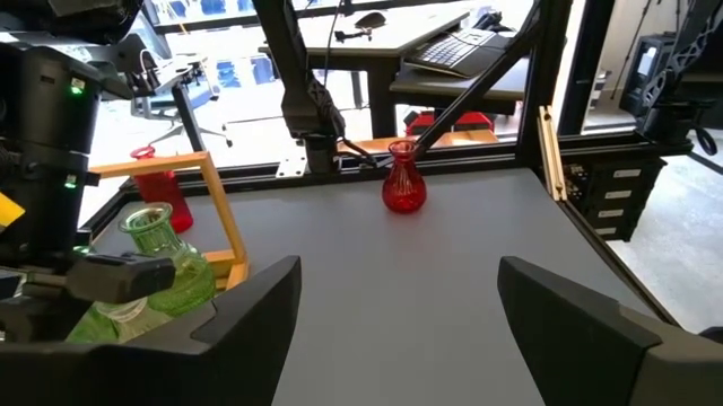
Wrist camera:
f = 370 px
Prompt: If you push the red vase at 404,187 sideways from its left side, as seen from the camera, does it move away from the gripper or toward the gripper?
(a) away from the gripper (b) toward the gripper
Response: (a)

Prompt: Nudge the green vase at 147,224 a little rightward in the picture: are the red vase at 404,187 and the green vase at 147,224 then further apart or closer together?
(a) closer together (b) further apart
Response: (a)

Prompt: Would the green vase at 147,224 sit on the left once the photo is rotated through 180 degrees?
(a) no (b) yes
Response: (a)

